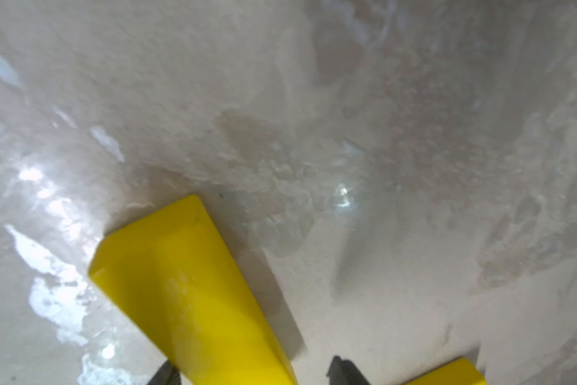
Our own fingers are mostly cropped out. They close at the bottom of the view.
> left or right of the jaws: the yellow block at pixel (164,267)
Left, I think.
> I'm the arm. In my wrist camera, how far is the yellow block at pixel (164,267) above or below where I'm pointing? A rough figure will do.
Go 5 centimetres up.
